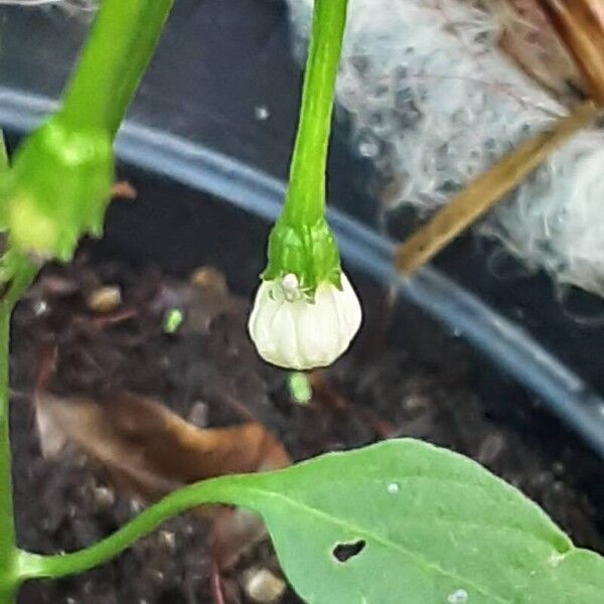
A grasp on the dried brown leaf at (162, 454) requires a jaw opening of about 10 millimetres.
distance from the brown dried stalk at (487, 191) to the dried brown leaf at (162, 454) is roughly 53 millimetres
The brown dried stalk at (487, 191) has a width of 3 millimetres.
As the crow flies, the white pepper flower at (303, 322) to the small pebble in soil at (263, 586) is 71 millimetres.
Of the white pepper flower and the small pebble in soil at (263, 586), the more distant from the viewpoint is the small pebble in soil.
